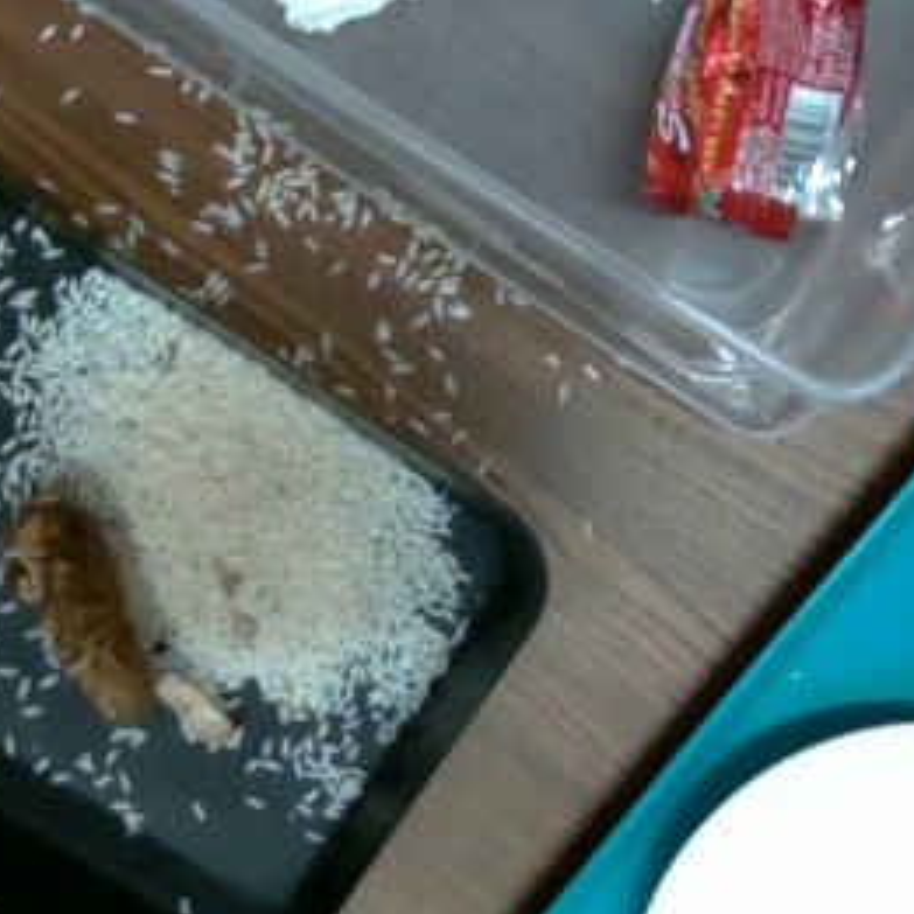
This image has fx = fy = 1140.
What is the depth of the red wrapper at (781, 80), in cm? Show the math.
Physical size ≈ 5.3 cm
Edge pixels: (675, 52), (851, 99)
Size in the image = √((851 - 675)² + (99 - 52)²) = 182 px
Distance = focal length · physical size / size in the image = 1140 · 5.3 / 182 = 33.2 cm
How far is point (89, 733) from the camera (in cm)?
36.4
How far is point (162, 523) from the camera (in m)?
0.35
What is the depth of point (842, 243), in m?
0.35
